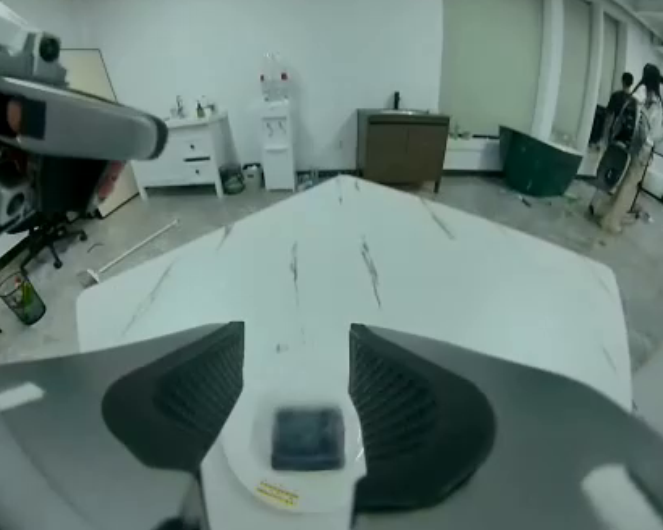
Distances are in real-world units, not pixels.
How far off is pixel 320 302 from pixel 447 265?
0.221 m

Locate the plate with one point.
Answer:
(261, 448)

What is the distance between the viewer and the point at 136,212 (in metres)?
2.120

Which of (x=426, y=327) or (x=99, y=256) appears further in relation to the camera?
(x=99, y=256)

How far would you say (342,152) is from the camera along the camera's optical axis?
2.541 m

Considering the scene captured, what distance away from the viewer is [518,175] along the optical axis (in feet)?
7.715

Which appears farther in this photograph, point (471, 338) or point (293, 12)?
point (293, 12)

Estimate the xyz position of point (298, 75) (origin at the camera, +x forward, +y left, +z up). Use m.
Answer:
(1.950, 0.299, 1.886)

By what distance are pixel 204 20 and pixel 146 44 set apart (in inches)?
30.29

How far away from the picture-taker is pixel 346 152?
8.346 feet

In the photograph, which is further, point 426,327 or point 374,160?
point 374,160

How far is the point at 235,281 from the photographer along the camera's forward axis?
14.56 inches

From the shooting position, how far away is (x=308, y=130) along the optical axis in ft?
7.699

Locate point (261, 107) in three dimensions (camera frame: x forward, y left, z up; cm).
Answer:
(191.2, 65.1, 146.9)

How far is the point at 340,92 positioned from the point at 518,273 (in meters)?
2.477

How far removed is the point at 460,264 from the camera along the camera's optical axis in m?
0.406

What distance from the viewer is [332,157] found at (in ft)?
8.440

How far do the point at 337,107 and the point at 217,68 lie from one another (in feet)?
4.472
